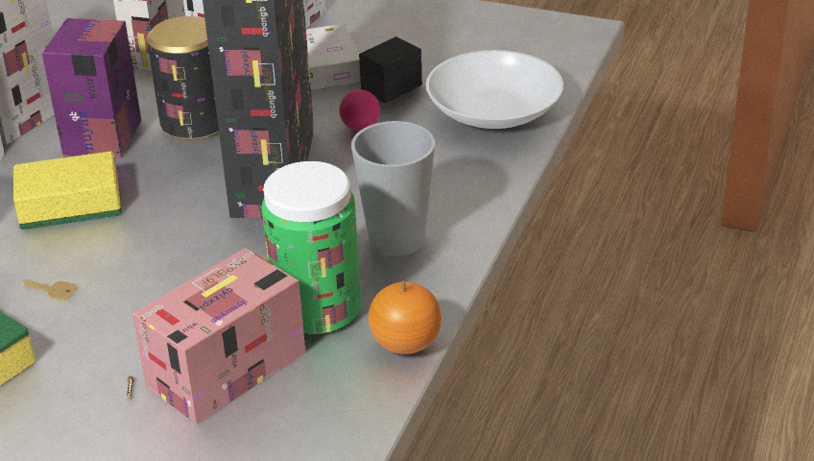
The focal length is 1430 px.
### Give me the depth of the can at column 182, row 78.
145 centimetres

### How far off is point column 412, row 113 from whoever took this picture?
153 centimetres

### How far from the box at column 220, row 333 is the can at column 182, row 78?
41 centimetres

